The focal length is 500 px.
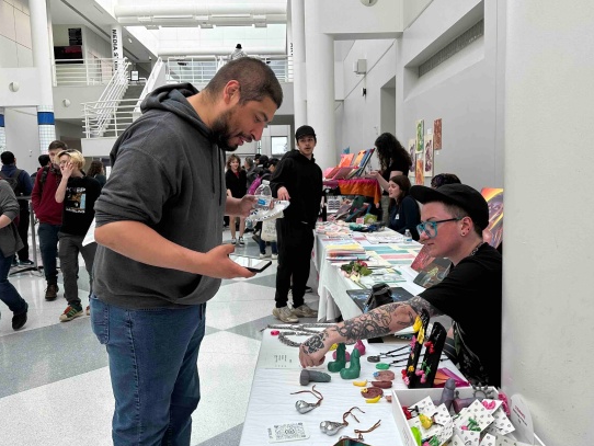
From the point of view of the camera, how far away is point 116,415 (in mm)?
1367

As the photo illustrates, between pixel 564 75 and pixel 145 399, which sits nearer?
pixel 564 75

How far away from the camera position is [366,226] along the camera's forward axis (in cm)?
487

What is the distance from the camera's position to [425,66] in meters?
5.48

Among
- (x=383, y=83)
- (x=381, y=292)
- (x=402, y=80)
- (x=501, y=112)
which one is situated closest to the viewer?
(x=381, y=292)

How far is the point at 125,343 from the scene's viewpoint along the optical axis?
130 cm

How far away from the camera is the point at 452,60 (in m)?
4.51

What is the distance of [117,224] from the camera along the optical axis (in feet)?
3.51

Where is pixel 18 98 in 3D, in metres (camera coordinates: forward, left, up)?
(12.34, 6.85, 3.07)

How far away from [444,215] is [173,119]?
0.98m

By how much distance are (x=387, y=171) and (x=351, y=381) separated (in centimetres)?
376

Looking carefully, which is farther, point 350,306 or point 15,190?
point 15,190

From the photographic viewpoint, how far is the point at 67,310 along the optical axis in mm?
4500

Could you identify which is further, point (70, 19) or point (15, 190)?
point (70, 19)

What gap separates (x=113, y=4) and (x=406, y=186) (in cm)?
1574

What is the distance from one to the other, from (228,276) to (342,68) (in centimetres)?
1198

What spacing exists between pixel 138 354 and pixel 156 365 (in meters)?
0.06

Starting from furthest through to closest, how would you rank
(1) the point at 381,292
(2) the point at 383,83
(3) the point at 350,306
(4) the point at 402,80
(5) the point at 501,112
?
(2) the point at 383,83, (4) the point at 402,80, (5) the point at 501,112, (3) the point at 350,306, (1) the point at 381,292

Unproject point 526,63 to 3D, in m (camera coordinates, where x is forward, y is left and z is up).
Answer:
(1.01, -0.46, 0.32)

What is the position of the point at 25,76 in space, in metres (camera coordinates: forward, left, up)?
(12.21, 6.59, 3.57)

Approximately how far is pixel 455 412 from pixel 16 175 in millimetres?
6999

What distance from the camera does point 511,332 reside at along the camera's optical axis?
1.13 metres

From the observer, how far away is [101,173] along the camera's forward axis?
22.8ft
